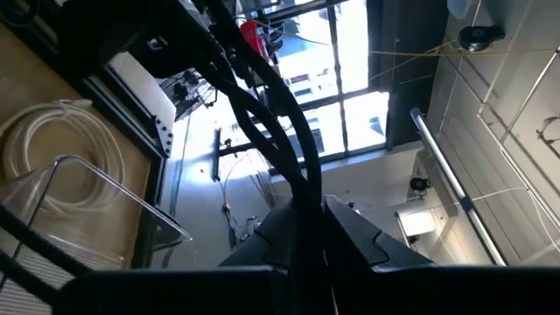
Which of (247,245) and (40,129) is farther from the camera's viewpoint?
(40,129)

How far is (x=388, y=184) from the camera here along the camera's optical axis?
480.8cm

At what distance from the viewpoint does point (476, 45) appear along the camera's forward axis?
278.7 cm

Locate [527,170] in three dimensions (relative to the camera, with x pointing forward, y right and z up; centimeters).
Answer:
(280.4, 241.7, -11.8)

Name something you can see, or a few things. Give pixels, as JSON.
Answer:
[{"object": "black cable", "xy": [279, 131]}]

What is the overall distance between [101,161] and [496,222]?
4.23 metres

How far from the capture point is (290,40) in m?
3.58

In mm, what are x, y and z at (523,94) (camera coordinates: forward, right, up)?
(2674, 2271, 615)

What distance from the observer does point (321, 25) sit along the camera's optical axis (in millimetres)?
3510

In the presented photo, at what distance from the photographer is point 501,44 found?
2791 mm

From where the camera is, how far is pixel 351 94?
159.72 inches

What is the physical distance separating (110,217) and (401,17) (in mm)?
3805

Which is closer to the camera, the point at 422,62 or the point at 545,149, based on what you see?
the point at 545,149

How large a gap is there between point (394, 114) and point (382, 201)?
5.328 ft

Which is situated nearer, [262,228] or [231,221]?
[262,228]

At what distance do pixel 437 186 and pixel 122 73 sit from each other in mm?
4704

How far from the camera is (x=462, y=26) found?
322.3 centimetres

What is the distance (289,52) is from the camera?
367.6cm
